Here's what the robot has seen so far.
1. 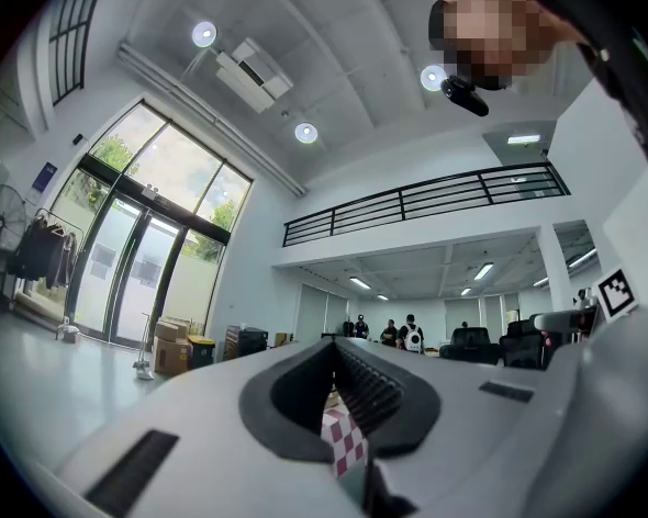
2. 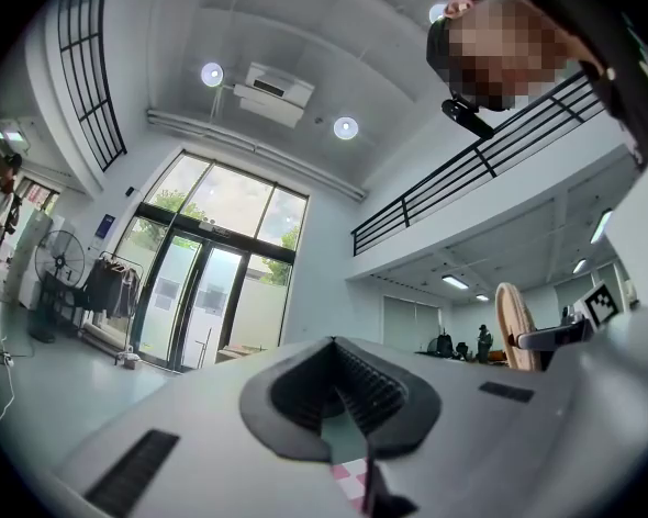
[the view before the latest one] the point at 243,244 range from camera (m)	3.57
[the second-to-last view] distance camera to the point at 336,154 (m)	4.30
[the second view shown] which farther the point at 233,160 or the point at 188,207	point at 233,160
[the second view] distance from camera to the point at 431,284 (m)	4.16
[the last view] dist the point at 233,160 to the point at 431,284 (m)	6.12
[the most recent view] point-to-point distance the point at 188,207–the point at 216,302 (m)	2.03
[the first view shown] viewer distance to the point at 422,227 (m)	2.33
